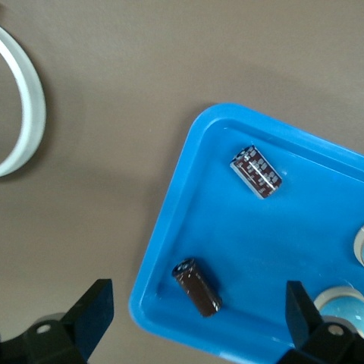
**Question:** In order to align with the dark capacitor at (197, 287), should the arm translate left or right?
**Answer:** Left.

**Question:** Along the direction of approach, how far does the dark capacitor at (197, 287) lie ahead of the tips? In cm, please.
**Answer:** 14.4 cm.

